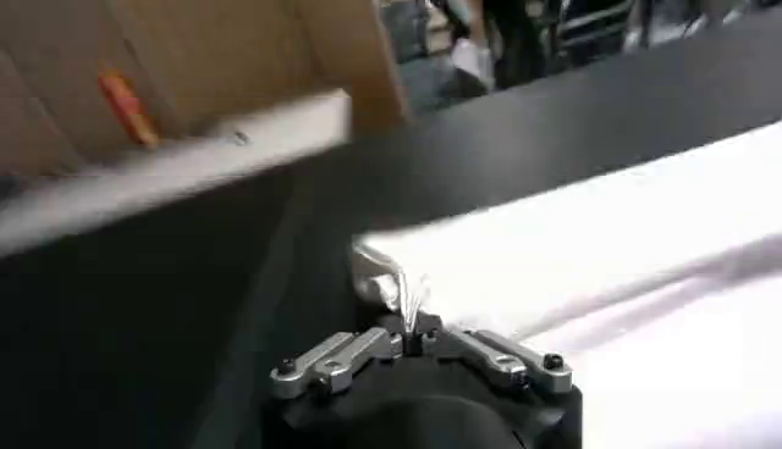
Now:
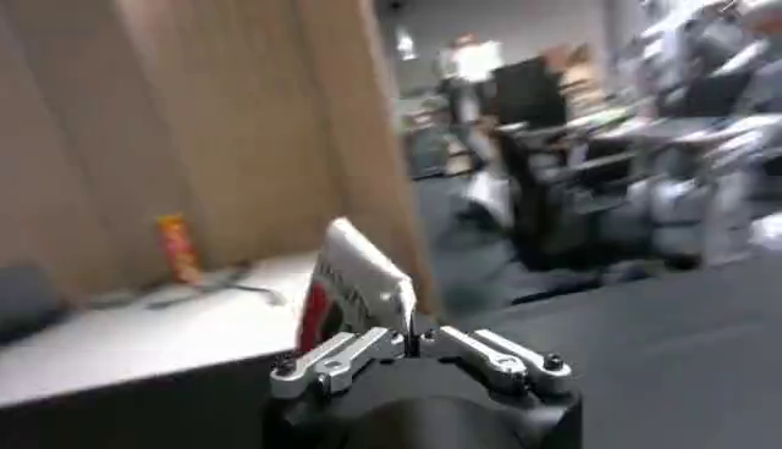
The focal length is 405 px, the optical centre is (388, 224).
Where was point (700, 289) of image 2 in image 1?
[707, 42]
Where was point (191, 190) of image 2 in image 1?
[131, 41]
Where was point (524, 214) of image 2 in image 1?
[508, 63]
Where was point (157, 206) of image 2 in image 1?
[96, 65]
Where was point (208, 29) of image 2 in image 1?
out of view
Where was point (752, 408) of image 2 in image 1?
[761, 110]
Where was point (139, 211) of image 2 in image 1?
[78, 73]
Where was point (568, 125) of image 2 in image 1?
out of view
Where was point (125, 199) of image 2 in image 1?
[57, 59]
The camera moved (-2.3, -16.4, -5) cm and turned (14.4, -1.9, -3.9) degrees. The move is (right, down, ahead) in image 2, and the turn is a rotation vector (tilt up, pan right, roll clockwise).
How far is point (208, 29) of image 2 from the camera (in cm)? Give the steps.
Match in image 1: out of view, so can't triangulate
Estimated depth ≈ 126.1 cm
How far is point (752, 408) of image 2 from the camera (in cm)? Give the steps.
Match in image 1: (761, 110)
Lens distortion: small
With the camera's turn undone = (761, 110) rotated by (-14.4, 1.9, 3.9) degrees = (778, 238)
Parallax in y = 238 − 408 = -170 px
Pixels from centre = 238 − 224 = 14 px
Depth = (focal length × move down − pixels from centre × move ahead) ÷ parallax = (405 × (-16.4) − 14 × (-5)) ÷ (-170) = (-6642 − (-70)) ÷ (-170) = -6572 ÷ (-170) = 38.7 cm
